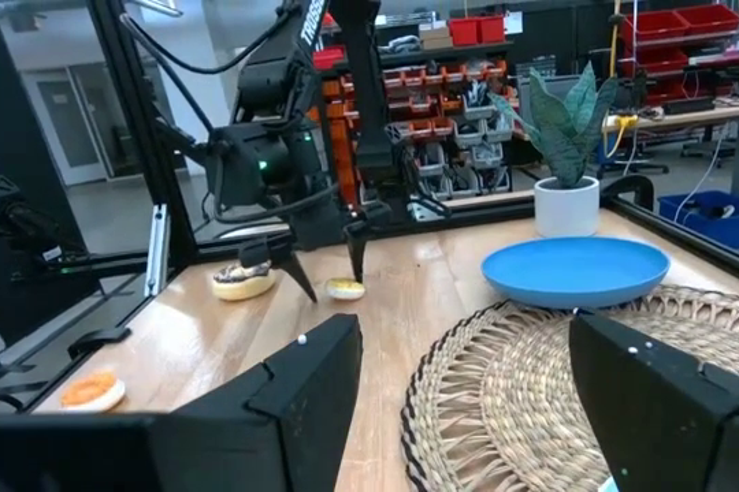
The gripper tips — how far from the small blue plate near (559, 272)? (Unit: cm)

43.8 cm.

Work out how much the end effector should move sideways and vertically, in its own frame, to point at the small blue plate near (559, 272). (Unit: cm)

Right by 14.9 cm, down by 15.3 cm.

